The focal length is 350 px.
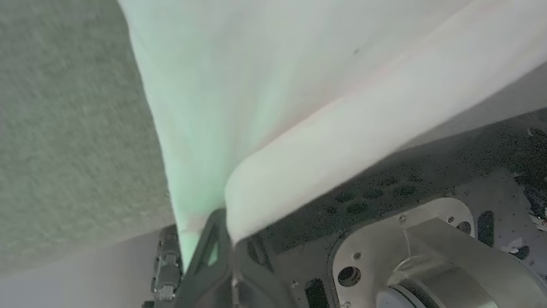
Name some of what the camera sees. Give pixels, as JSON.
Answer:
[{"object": "white sleeve", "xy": [284, 58]}]

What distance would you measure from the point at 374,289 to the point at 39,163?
344 mm

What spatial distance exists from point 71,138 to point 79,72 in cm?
2.3

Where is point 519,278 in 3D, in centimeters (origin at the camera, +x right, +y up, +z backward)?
(19.2, -9.8, -28.4)

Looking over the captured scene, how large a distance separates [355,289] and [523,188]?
0.735 ft

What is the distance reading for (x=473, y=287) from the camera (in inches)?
11.09

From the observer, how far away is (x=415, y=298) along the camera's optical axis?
0.290 meters

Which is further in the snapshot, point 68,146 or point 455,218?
point 455,218

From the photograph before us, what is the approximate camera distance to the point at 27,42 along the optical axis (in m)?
0.090

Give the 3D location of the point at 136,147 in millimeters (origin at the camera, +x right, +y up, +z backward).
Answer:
(-47, 2, -116)

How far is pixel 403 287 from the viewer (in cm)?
30.6

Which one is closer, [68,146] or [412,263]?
[68,146]

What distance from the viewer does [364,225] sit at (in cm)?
35.3

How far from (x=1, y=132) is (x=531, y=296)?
349 mm

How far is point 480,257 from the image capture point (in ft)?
1.012

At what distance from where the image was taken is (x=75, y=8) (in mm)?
90

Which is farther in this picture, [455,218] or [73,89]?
[455,218]

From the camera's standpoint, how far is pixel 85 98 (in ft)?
0.334
